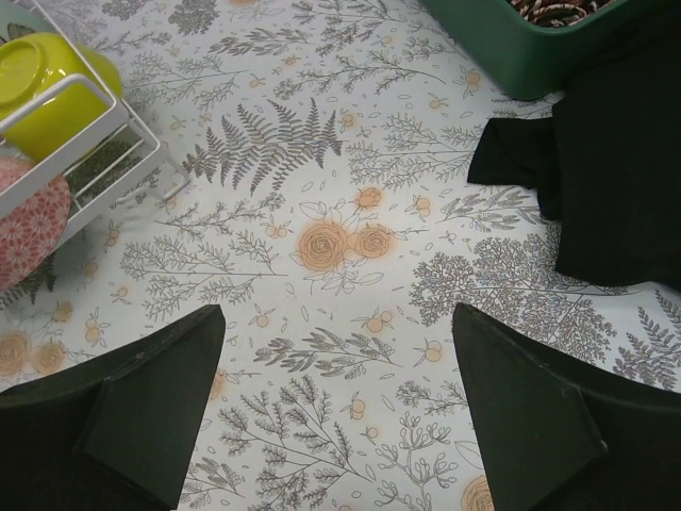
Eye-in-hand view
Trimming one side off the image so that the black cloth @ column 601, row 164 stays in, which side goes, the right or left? left
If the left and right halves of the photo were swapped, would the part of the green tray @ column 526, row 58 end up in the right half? no
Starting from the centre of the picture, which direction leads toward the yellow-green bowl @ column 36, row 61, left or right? left
